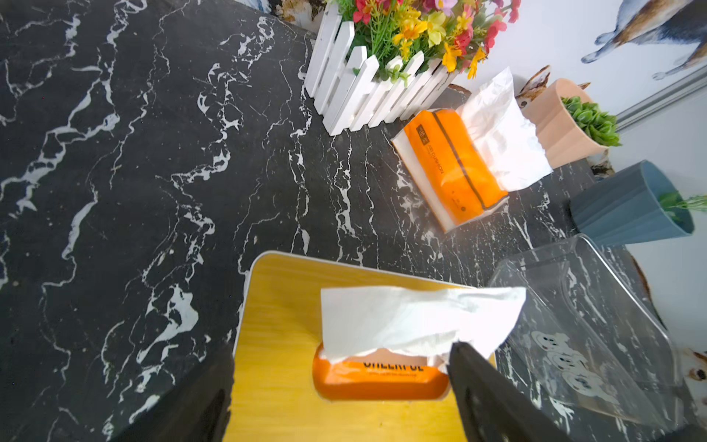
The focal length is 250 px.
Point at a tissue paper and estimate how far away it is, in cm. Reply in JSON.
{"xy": [359, 329], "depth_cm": 13.2}
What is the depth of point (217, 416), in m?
0.083
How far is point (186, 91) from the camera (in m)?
0.288
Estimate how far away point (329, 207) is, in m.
0.308
